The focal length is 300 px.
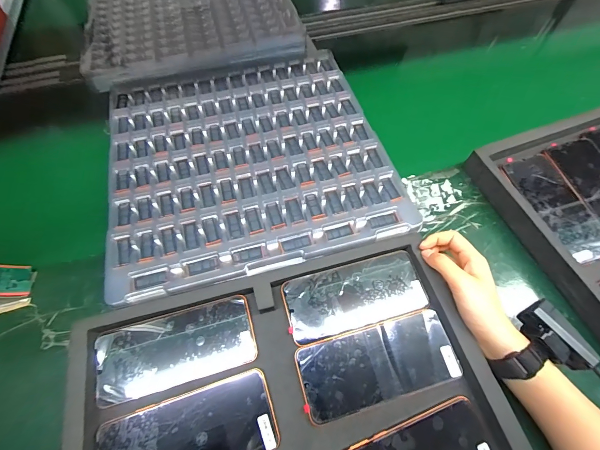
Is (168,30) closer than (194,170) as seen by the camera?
No

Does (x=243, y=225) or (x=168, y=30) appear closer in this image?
(x=243, y=225)

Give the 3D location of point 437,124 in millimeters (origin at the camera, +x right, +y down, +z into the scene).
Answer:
(907, -662, 2005)

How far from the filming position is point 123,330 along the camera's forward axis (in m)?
0.345

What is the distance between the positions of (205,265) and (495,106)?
2.261 metres

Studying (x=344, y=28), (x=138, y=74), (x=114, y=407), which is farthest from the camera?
(x=344, y=28)

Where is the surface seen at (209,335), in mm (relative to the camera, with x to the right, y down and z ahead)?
(-103, 127, 349)

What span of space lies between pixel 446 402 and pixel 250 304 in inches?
9.33

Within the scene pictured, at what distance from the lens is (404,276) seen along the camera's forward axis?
15.00 inches

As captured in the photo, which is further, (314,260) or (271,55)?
(271,55)

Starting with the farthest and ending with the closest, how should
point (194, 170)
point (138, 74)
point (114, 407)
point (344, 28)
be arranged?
point (344, 28) → point (138, 74) → point (194, 170) → point (114, 407)

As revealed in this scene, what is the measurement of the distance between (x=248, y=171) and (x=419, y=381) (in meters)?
0.337

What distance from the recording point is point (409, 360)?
33.2 centimetres

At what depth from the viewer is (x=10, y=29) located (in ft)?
2.135

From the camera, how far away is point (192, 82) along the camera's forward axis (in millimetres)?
523

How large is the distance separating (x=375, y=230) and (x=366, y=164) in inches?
4.40

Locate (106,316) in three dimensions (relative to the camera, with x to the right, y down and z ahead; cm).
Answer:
(-21.9, 10.3, 34.5)

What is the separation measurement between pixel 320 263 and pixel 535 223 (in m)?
0.298

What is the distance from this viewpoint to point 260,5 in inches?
23.10

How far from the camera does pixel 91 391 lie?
0.318 meters

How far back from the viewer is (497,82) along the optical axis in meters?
1.831

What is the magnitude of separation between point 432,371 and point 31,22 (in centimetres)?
115.0

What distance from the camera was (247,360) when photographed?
13.33 inches
